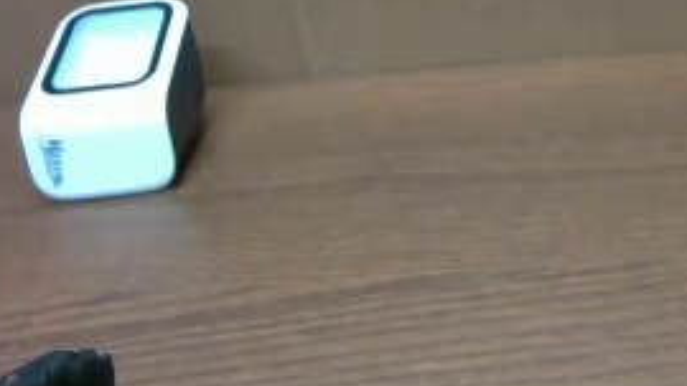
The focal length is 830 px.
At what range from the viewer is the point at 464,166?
50.5cm

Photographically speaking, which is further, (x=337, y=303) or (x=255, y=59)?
(x=255, y=59)

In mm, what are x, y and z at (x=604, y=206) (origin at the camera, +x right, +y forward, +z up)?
(142, 438, -8)

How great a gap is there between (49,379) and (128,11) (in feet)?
1.70

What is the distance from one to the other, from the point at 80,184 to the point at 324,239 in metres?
0.17

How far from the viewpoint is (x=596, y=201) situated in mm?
442

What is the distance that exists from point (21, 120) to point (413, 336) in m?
0.29

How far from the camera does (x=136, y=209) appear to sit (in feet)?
1.75

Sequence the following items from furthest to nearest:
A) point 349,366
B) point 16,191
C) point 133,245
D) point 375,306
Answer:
point 16,191 > point 133,245 > point 375,306 > point 349,366

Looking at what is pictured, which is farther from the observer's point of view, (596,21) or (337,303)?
(596,21)

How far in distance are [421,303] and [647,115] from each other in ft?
0.73

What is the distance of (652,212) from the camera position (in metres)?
0.42

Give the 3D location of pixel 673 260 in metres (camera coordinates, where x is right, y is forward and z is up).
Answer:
(0.161, 0.389, -0.034)

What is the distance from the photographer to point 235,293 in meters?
0.44

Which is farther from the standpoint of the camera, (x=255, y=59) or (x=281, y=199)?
(x=255, y=59)

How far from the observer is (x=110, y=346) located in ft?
1.38

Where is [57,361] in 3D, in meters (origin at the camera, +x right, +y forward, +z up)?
(-0.030, 0.097, -0.018)

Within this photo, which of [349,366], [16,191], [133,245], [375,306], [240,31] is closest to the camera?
[349,366]

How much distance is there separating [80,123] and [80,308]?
0.12 m

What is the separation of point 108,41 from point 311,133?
143 millimetres

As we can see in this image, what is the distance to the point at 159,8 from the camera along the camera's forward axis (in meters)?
0.58

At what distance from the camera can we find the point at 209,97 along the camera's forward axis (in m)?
0.67

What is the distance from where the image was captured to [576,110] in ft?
1.76
